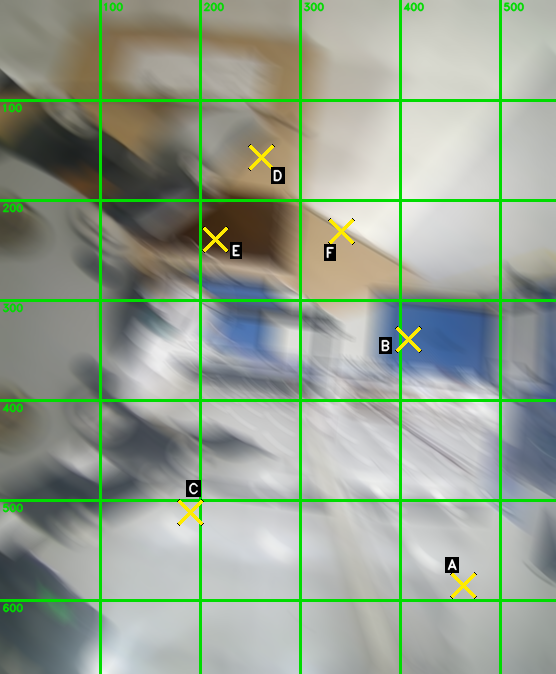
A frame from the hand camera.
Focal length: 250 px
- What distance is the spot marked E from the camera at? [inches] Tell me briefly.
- Approximately 19.8 inches.
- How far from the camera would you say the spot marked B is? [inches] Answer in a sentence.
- The camera is 125.1 inches from the spot marked B.
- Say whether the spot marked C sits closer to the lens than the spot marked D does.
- no
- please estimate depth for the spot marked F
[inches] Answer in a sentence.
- That's 8.1 inches.
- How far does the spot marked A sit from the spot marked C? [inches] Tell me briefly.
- About 156.7 inches apart.
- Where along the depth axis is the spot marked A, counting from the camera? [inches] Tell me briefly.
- 109.0 inches, roughly.
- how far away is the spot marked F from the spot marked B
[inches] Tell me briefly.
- About 134.6 inches apart.
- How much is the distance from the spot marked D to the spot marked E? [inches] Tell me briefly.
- Close to 12.5 inches.
